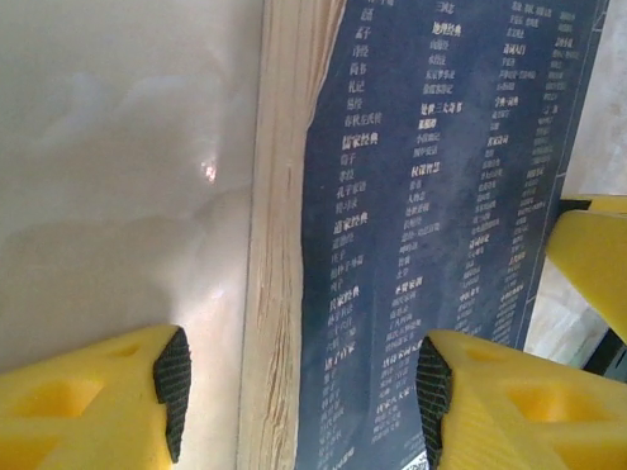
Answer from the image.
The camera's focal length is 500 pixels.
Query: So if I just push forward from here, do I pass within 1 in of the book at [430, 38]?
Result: no
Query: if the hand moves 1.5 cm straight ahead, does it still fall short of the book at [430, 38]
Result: yes
